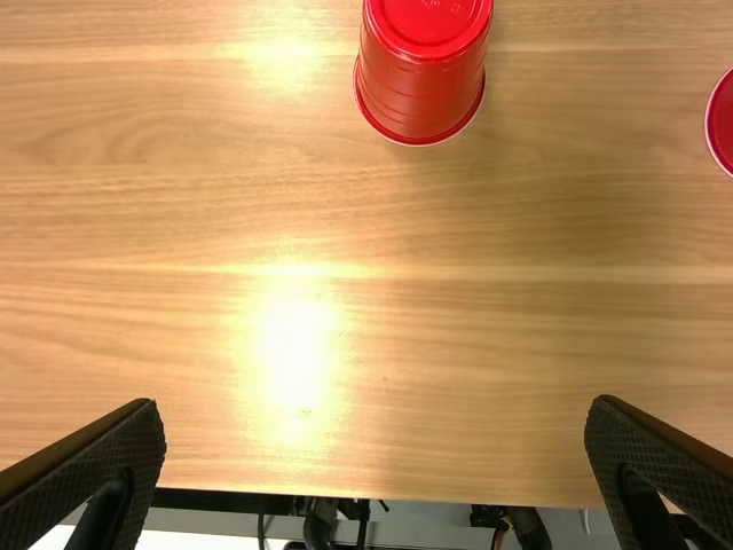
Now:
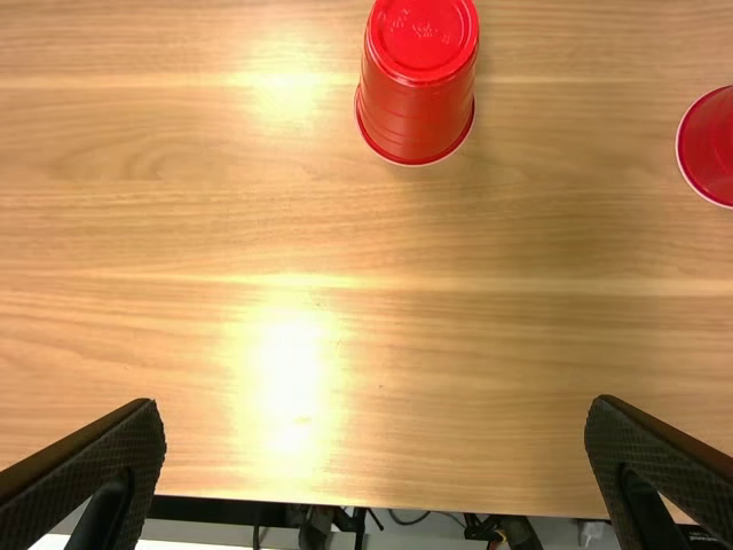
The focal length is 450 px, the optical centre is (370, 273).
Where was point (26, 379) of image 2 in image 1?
[21, 373]
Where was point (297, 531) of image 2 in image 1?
[302, 520]
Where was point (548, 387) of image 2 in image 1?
[558, 379]
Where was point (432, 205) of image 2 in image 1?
[438, 188]
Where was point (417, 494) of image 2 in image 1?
[422, 486]
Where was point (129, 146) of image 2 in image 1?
[113, 127]
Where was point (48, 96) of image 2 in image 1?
[21, 72]
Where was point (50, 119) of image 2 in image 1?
[26, 98]
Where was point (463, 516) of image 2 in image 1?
[470, 504]
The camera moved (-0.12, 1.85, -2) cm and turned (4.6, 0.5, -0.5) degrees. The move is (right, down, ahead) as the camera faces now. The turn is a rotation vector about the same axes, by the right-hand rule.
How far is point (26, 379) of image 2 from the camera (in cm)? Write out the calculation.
In image 1: (21, 373)
Lens distortion: small
Without the rotation = (21, 373) rotated by (-4.6, -0.5, 0.5) degrees = (6, 409)
Parallax in y = 409 - 379 = 30 px
Pixels from centre = 409 - 273 = 136 px
Depth = (focal length * move down - pixels from centre * move ahead) / parallax = (450 * 1.85 - 136 * (-2)) / 30 = (832.5 - (-272)) / 30 = 1104.5 / 30 = 36.8 cm
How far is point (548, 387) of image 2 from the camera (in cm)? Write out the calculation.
In image 1: (558, 379)
Lens distortion: small
Without the rotation = (558, 379) rotated by (-4.6, -0.5, 0.5) degrees = (556, 419)
Parallax in y = 419 - 387 = 32 px
Pixels from centre = 419 - 273 = 146 px
Depth = (focal length * move down - pixels from centre * move ahead) / parallax = (450 * 1.85 - 146 * (-2)) / 32 = (832.5 - (-292)) / 32 = 1124.5 / 32 = 35.1 cm
